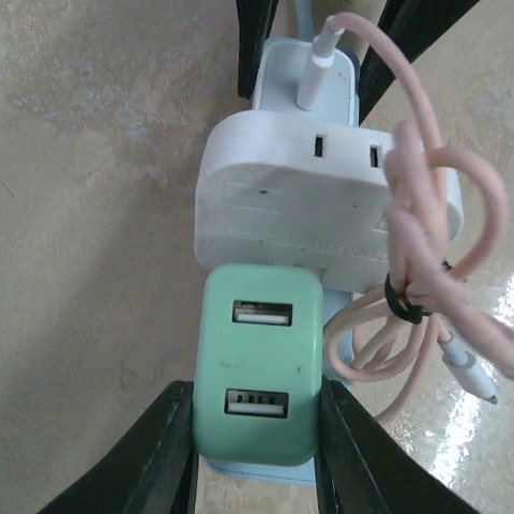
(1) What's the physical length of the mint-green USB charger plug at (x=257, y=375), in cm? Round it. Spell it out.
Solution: four centimetres
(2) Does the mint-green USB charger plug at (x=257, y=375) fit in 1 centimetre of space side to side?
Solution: no
